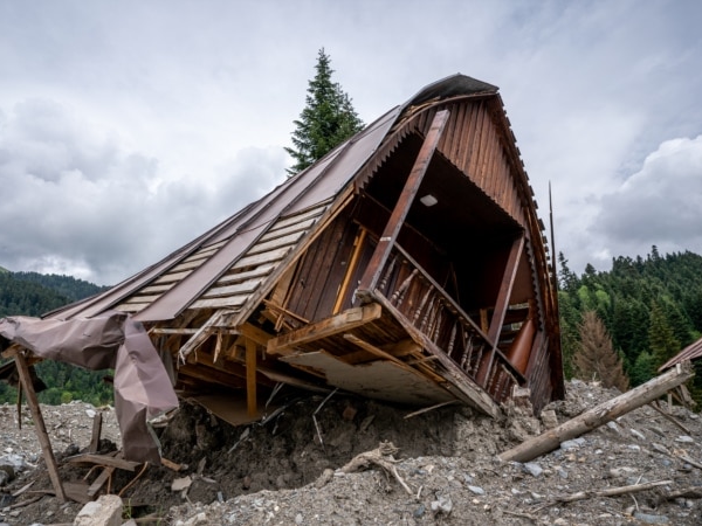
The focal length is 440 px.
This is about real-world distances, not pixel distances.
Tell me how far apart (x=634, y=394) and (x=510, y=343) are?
4.05 meters

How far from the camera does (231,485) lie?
6.07 metres

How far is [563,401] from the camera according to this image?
27.9ft

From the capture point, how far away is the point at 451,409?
6.69 m

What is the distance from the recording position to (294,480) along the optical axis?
19.4 feet

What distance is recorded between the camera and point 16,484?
7.45 meters

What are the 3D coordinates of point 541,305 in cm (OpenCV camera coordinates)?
(399, 91, 986)

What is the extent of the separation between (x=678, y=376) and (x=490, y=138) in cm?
516

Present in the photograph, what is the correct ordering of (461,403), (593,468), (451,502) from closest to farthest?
(451,502), (593,468), (461,403)

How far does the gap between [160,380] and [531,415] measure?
548 cm

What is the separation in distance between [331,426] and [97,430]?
179 inches

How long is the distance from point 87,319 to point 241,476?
3187mm

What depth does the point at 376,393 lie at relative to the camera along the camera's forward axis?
6.88 metres

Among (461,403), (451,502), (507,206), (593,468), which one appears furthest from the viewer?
(507,206)

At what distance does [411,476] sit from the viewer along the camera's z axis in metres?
4.92

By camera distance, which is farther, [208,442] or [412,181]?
[208,442]

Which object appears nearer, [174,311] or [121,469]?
[174,311]

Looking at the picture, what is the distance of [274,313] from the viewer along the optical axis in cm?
567

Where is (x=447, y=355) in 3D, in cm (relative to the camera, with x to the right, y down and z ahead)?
(127, 124, 608)

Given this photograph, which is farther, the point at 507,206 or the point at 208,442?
the point at 507,206

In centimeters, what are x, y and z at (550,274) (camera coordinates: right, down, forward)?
(413, 23, 974)

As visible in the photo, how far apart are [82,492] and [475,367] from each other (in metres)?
6.41

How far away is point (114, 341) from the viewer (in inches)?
180
